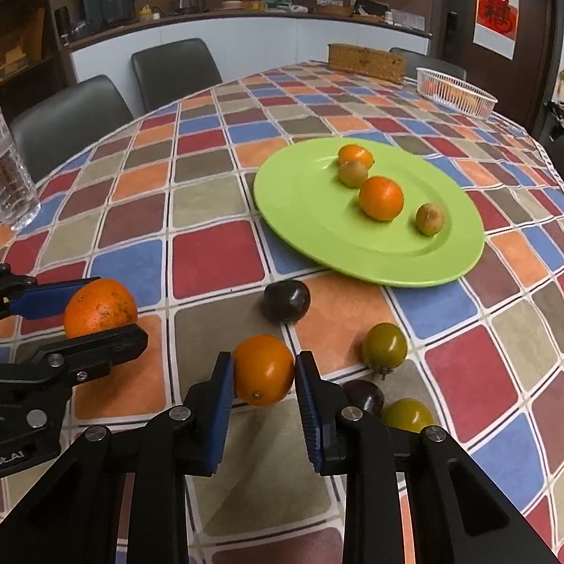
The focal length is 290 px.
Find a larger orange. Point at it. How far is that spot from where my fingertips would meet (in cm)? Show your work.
Where the fingertips would meet: at (267, 361), depth ≈ 12.9 cm
Larger orange: at (264, 361), depth ≈ 11.2 cm
Ahead = object depth − fingertip depth = 11.2 − 12.9 = -1.7 cm
Right of the fingertips ≈ -0.1 cm
Down from the fingertips ≈ -0.5 cm
Straight-line distance = √(ahead² + right² + down²) = √((-1.7)² + (-0.1)² + (-0.5)²) = 1.8 cm
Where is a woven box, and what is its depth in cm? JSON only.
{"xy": [351, 59], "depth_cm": 66.9}
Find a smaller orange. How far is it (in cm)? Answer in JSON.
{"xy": [379, 194], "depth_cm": 21.0}
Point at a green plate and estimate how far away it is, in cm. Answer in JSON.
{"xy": [302, 198], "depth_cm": 24.6}
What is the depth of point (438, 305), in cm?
18.1
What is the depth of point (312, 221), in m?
0.22
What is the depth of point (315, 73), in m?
0.67
